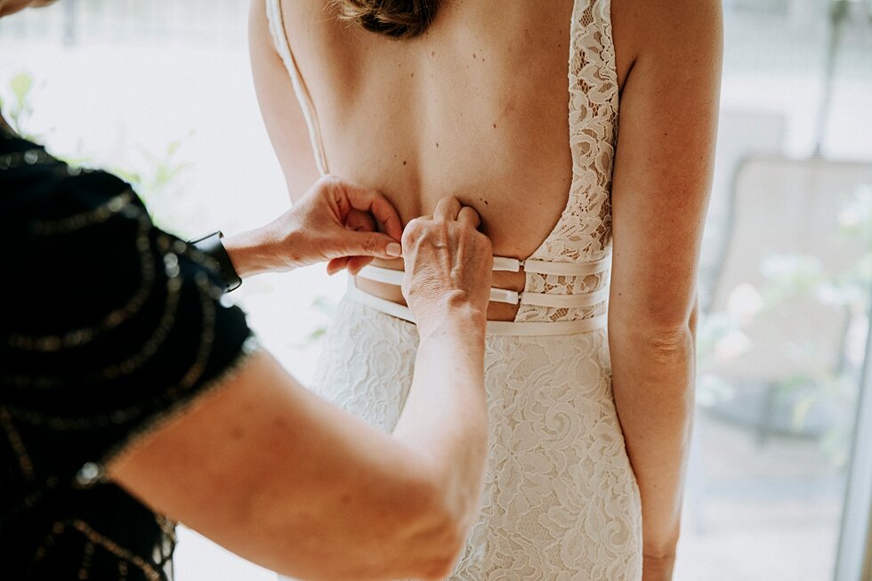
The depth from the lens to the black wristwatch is 106.8 centimeters.
